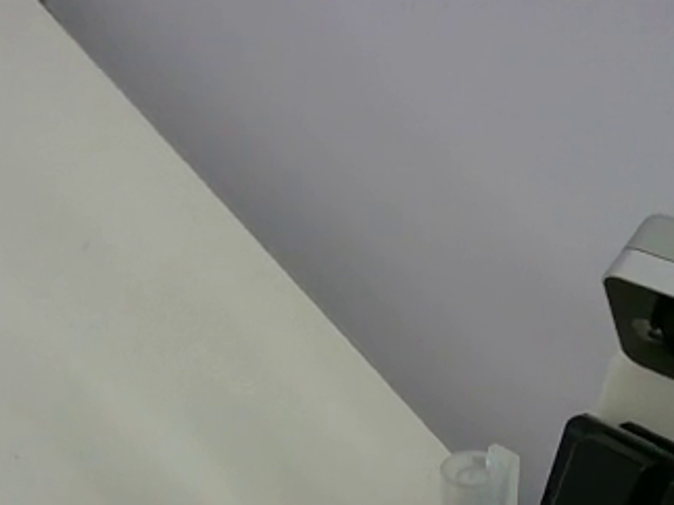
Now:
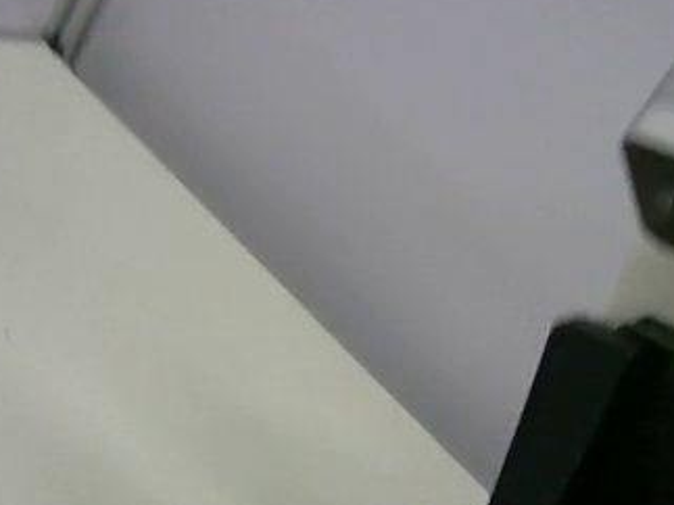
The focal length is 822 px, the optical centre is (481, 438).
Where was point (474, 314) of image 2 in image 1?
[470, 293]
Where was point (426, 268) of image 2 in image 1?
[422, 242]
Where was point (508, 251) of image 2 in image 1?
[510, 228]
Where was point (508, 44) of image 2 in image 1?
[524, 8]
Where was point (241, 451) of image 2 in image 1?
[227, 427]
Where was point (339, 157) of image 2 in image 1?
[334, 118]
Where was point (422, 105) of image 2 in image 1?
[428, 68]
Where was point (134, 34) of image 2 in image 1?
out of view
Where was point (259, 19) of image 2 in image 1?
out of view
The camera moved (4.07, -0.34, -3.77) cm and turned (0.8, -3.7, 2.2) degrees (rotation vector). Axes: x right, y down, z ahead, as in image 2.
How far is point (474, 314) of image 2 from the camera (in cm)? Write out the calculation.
Same point in image 1: (470, 293)
Lens distortion: small
Corrected for the turn = (470, 293) rotated by (-0.8, 3.7, -2.2) degrees = (518, 304)
Disparity in x = 518 - 474 = 44 px
Pixels from centre = 518 - 481 = 37 px
Depth = (focal length * move right - pixels from centre * move ahead) / disparity = (822 * 4.07 - 37 * (-3.77)) / 44 = (3345.54 - (-139.49)) / 44 = 3485.03 / 44 = 79.2 cm
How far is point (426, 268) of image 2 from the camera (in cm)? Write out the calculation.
Same point in image 1: (422, 242)
Lens distortion: small
Corrected for the turn = (422, 242) rotated by (-0.8, 3.7, -2.2) degrees = (468, 256)
Disparity in x = 468 - 426 = 42 px
Pixels from centre = 468 - 481 = -13 px
Depth = (focal length * move right - pixels from centre * move ahead) / disparity = (822 * 4.07 - (-13) * (-3.77)) / 42 = (3345.54 - 49.01) / 42 = 3296.53 / 42 = 78.5 cm
